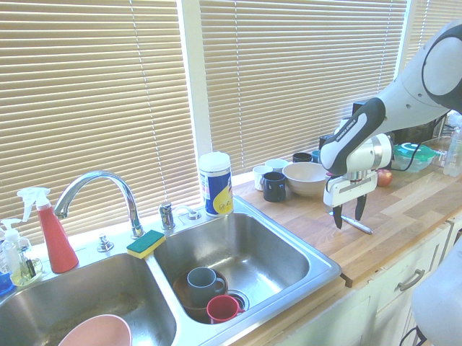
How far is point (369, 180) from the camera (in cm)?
89.1
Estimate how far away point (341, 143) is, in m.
0.664
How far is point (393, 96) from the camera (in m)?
0.536
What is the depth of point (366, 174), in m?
0.834
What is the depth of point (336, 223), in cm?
90.8
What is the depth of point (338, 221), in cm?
89.1
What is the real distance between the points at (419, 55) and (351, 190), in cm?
46.3
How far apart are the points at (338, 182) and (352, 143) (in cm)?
22.2
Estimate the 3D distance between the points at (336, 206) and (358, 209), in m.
0.116
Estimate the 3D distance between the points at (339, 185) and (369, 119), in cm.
29.8
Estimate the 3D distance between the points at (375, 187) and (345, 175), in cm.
14.9
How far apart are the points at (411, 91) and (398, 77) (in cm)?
4.9
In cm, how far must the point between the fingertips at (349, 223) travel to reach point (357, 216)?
4.1
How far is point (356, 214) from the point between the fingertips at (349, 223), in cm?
4.3
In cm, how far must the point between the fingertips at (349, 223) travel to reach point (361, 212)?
5.2
